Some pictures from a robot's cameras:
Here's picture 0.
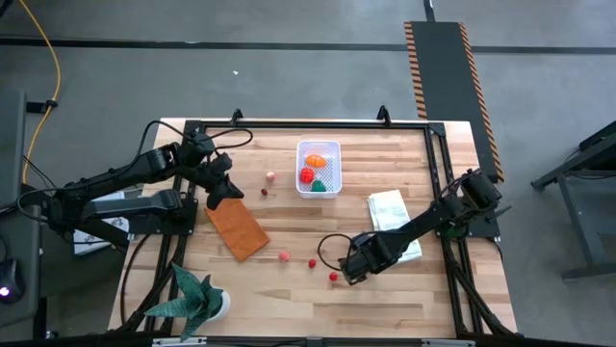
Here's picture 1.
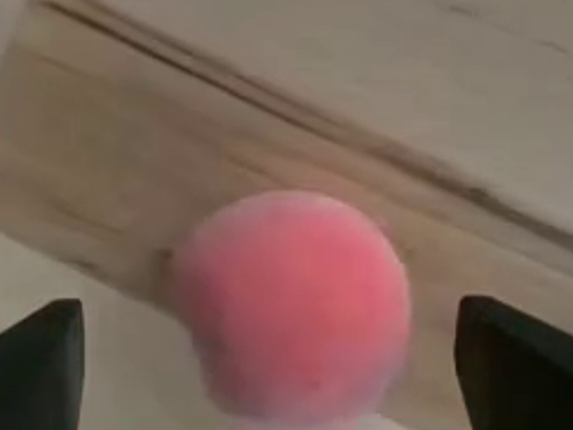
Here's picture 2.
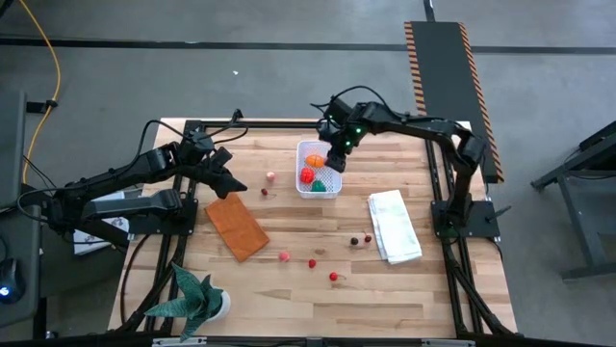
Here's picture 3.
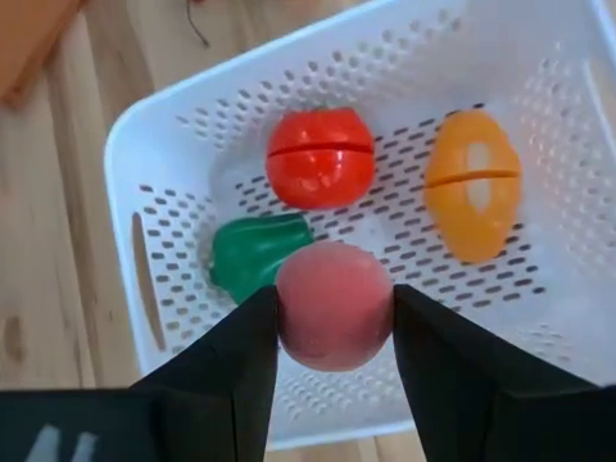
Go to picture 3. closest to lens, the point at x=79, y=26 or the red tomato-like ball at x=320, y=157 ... The red tomato-like ball at x=320, y=157.
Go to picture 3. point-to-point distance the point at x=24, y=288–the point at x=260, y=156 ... 204 mm.
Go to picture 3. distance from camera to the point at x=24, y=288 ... 297 mm.
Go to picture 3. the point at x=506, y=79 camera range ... 202 mm.
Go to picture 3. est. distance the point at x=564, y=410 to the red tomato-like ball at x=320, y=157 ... 155 mm.
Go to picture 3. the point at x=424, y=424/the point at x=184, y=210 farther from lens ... The point at x=184, y=210.
